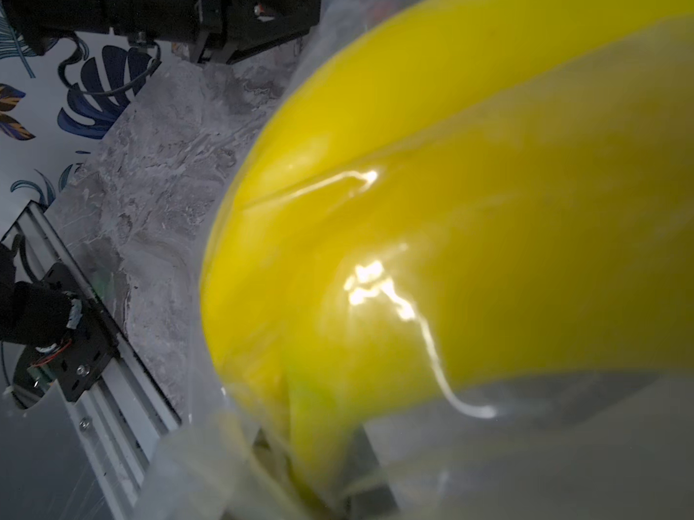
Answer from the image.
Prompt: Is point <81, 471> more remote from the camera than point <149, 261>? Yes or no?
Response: No.

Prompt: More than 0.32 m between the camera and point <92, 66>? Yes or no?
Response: Yes.

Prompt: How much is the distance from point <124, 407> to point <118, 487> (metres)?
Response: 0.066 m.

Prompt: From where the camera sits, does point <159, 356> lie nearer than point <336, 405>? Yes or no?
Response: No.

